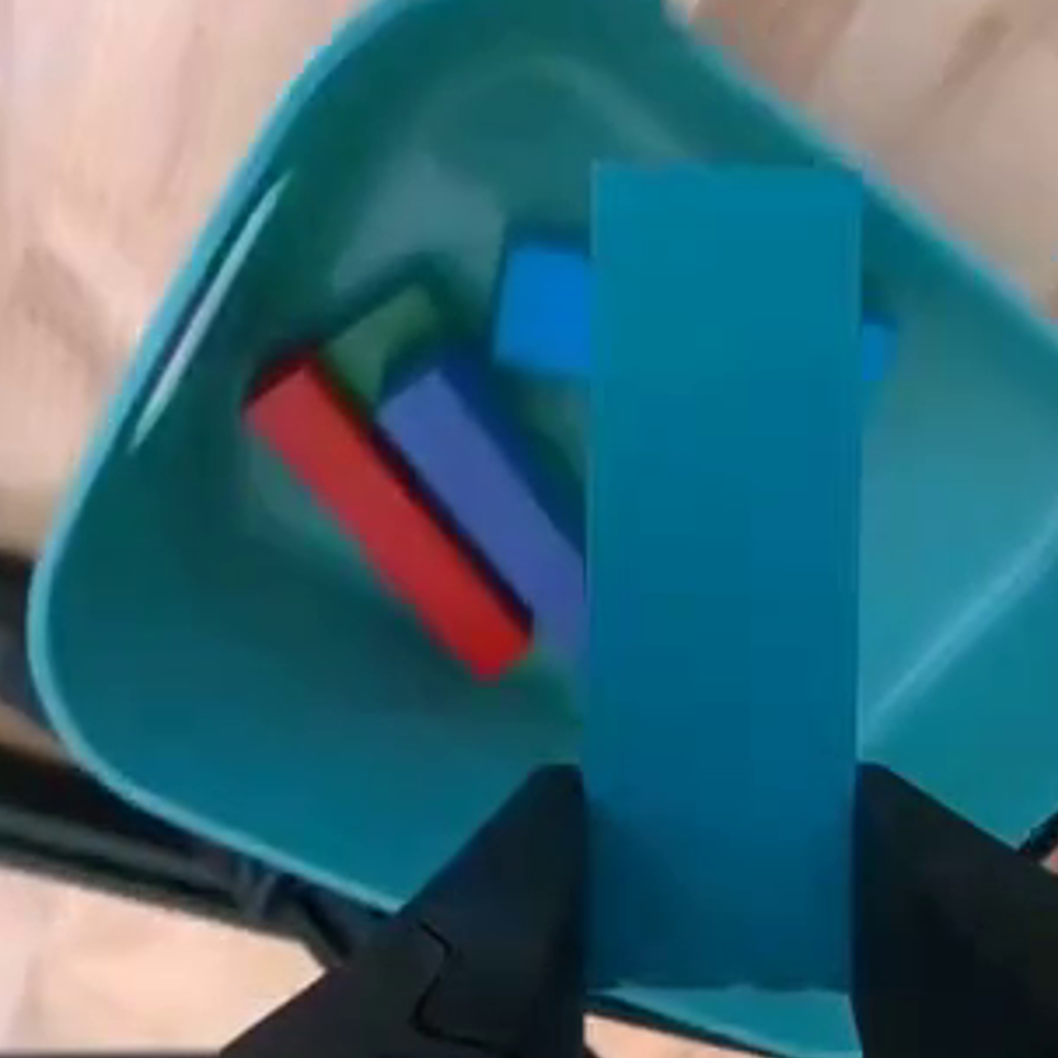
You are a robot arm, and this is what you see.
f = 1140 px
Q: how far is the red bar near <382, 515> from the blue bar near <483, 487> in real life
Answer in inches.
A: 0.8
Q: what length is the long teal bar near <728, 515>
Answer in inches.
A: 2.6
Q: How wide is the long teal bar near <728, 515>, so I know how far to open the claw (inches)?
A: 0.9
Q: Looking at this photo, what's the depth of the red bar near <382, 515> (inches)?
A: 8.8
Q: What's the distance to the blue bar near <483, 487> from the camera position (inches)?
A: 8.7
